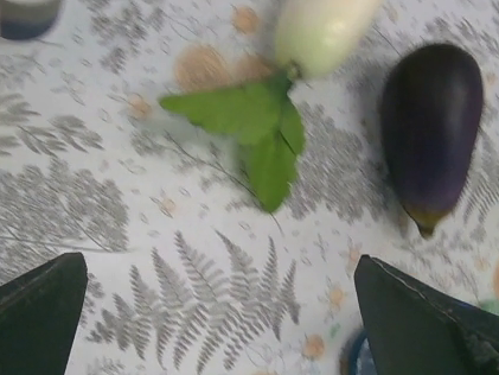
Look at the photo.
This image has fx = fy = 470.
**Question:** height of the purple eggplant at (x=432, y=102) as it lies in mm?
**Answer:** 71 mm

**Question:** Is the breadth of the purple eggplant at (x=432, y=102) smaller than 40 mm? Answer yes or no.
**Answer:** no

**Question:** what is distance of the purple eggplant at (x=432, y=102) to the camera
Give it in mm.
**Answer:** 330 mm

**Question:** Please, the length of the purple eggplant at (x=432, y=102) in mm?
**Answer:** 146 mm

